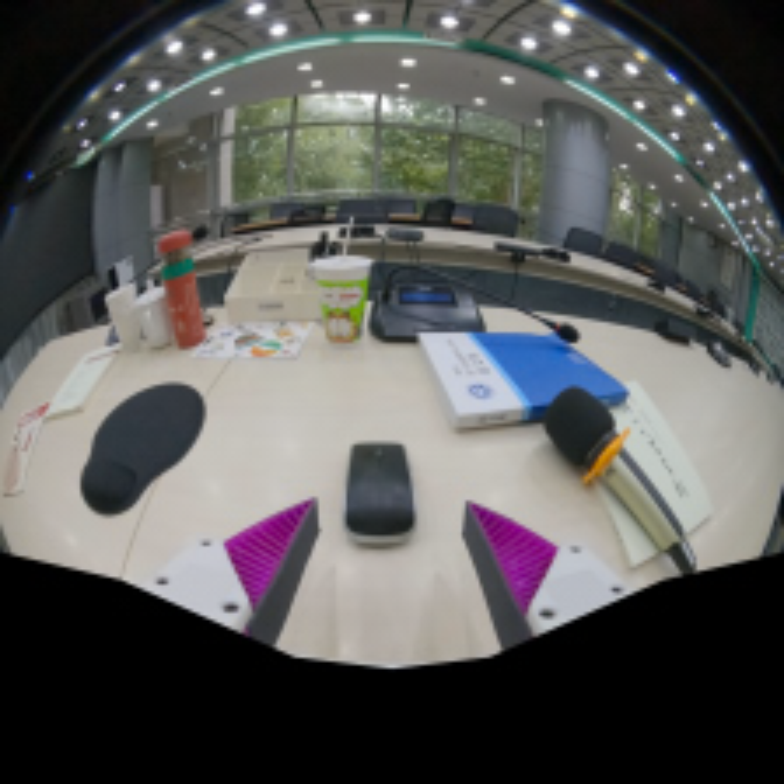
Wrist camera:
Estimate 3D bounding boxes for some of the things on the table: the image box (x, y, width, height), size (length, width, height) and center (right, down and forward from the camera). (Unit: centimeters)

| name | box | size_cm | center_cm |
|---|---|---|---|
| black computer mouse | [346, 441, 70, 105] | [9.5, 5.2, 2.9] | [-1.2, 8.7, 25.3] |

